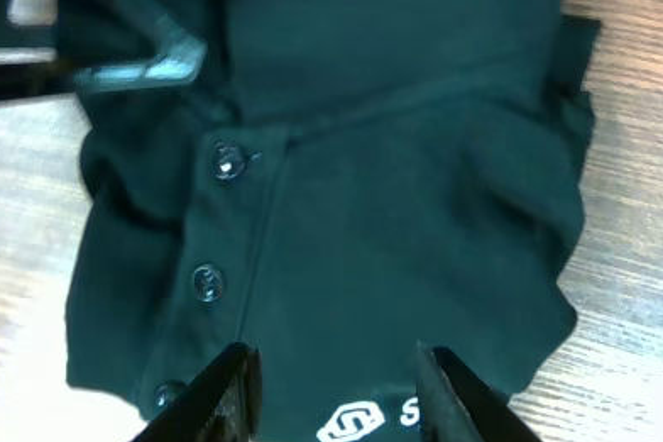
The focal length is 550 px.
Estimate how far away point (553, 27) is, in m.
0.181
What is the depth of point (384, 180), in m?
0.185
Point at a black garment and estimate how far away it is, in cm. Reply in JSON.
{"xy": [337, 219], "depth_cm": 18.6}
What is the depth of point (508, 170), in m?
0.184
